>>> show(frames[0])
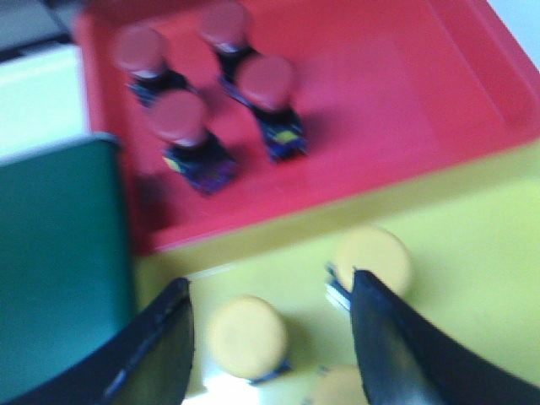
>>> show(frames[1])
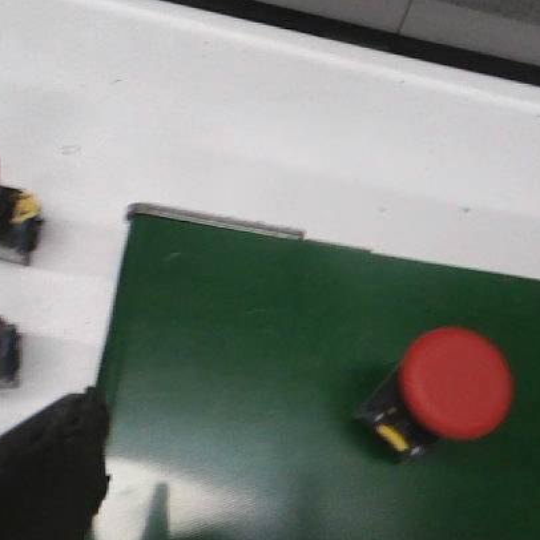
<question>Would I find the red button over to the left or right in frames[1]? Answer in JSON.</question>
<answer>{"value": "right"}</answer>
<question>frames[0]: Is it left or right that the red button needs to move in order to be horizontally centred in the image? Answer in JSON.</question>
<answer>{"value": "right"}</answer>
